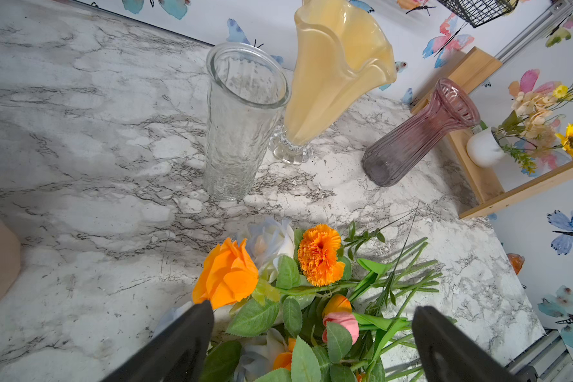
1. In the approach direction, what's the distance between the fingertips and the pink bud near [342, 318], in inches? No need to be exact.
~4 in
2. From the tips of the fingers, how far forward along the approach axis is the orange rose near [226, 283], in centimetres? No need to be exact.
~8 cm
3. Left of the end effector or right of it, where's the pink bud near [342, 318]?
Right
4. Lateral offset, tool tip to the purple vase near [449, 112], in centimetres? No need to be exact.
Right: 21 cm
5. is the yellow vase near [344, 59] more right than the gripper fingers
Yes
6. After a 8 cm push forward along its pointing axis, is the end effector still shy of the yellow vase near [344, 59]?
Yes
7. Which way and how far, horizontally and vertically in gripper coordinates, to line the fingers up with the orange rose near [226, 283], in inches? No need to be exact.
Left: 3 in, then down: 3 in
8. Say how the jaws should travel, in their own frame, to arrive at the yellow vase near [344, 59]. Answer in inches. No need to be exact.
Right: 1 in, then up: 4 in, then forward: 8 in
